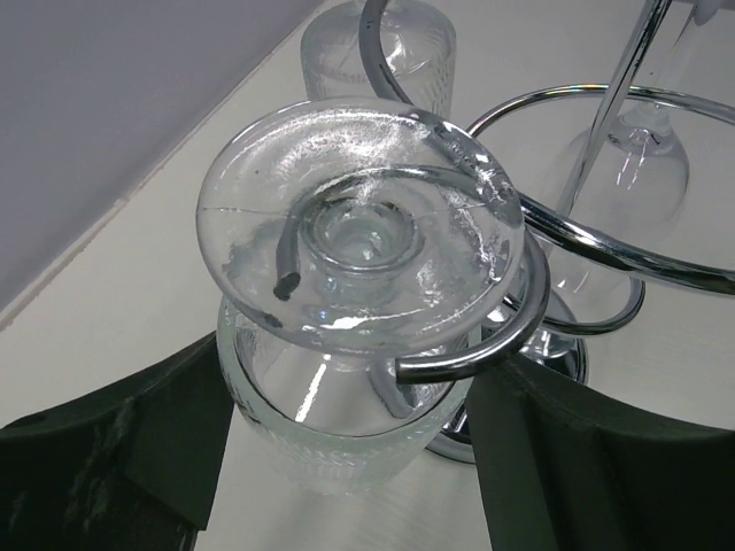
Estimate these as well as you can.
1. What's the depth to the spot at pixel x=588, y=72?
About 479 millimeters.
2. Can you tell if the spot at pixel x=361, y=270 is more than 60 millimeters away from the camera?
Yes.
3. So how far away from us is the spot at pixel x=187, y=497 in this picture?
About 100 millimeters.
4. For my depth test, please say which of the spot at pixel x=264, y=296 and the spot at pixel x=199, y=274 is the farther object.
The spot at pixel x=199, y=274.
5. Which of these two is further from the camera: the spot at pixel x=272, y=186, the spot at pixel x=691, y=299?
The spot at pixel x=691, y=299.
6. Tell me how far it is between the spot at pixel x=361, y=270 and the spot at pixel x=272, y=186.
About 27 millimeters.
